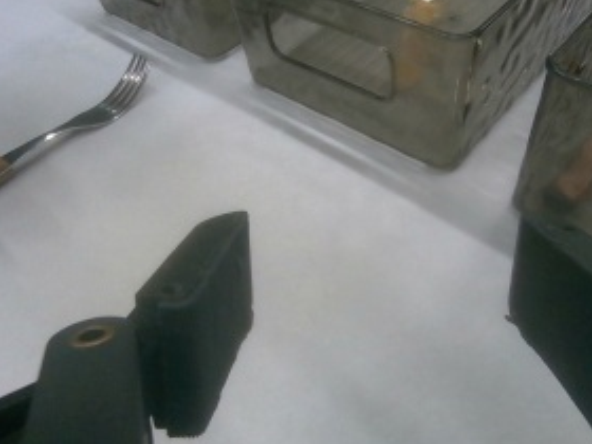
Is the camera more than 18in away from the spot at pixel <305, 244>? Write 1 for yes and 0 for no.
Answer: 0
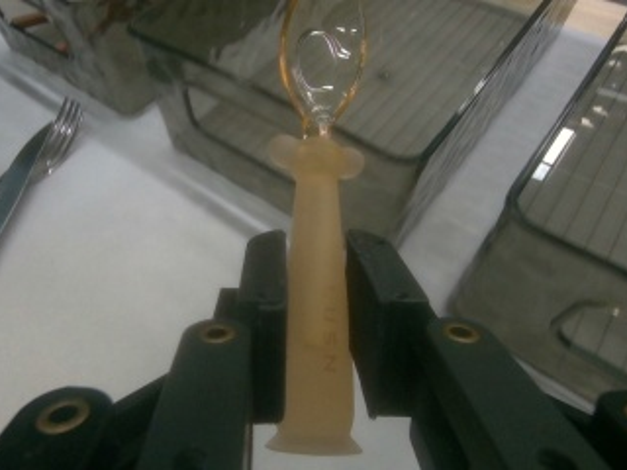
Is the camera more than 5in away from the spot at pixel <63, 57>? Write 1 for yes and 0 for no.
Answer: 1
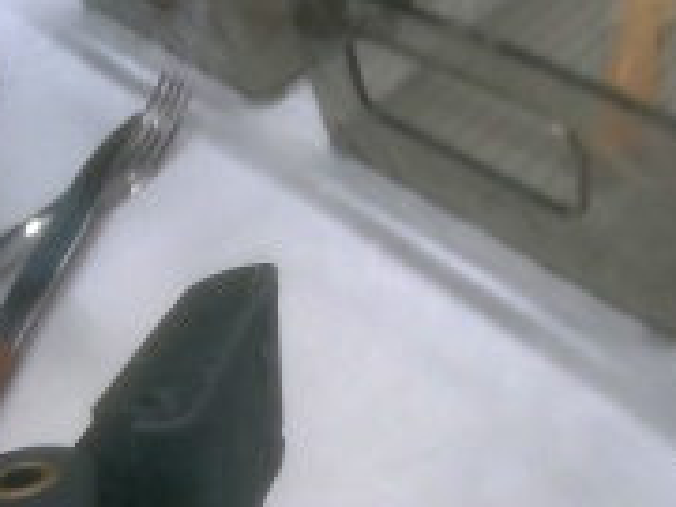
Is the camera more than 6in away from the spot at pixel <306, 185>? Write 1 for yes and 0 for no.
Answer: 1
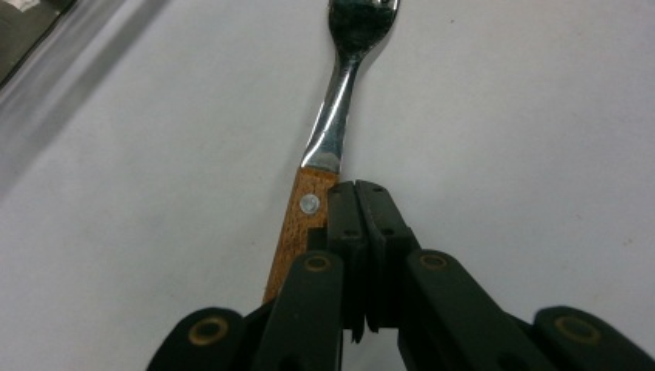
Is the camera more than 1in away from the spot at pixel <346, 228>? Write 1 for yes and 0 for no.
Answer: 1
